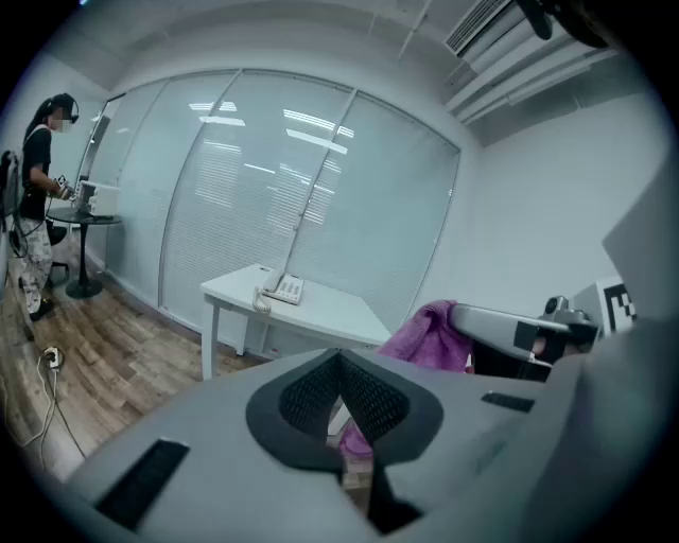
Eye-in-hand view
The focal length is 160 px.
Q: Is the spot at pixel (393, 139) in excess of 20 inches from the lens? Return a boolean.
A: true
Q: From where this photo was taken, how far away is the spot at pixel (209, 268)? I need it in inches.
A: 40.9 inches
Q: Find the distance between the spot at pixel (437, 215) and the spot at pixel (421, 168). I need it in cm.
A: 42.1 centimeters
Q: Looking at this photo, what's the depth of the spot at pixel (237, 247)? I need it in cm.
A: 104.5 centimeters
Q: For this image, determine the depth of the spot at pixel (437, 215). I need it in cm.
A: 119.6 centimeters
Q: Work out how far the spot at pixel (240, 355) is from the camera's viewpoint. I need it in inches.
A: 44.0 inches
